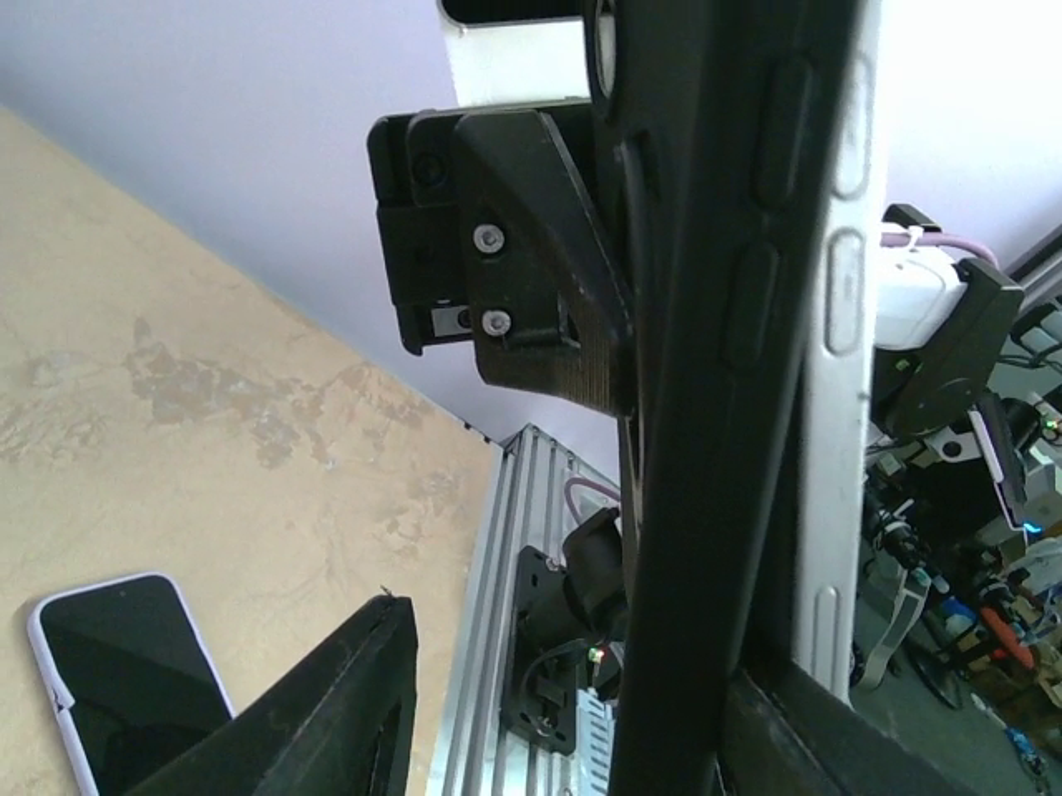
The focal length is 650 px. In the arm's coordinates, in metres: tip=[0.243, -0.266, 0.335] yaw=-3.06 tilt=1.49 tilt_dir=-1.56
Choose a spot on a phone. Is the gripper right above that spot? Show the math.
Phone: at (138, 695)
Going straight down, the gripper lands at: (542, 629)
Gap right in the picture: about -0.030 m
Gap up in the picture: about 0.144 m, after correcting for the viewing angle (in raw pixels, the point is below the landing spot)
Picture right, in the arm's axes = (cos(yaw), sin(yaw)) = (cos(-3.06), sin(-3.06)) = (-0.997, -0.082)
Picture up, in the arm's axes = (-sin(yaw), cos(yaw)) = (0.082, -0.997)
Move = gap right * picture right + gap up * picture up = -0.030 * (-0.997, -0.082) + 0.144 * (0.082, -0.997) = (0.042, -0.141) m
Goal = tip + move = (0.243, -0.266) + (0.042, -0.141) = (0.285, -0.407) m
Length of the move = sqrt(0.042^2 + (-0.141)^2) = 0.147 m
Lined up (within 0.02 m)? 0.147 >= 0.02, so no
